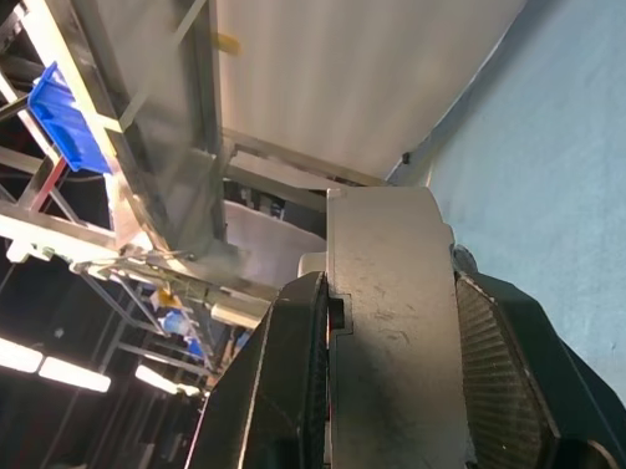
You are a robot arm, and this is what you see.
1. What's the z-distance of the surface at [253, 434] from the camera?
61mm
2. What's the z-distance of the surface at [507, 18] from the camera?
630mm
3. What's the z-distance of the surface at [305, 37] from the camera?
788mm
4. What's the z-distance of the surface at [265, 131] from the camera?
1081mm
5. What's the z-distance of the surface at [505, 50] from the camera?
654mm
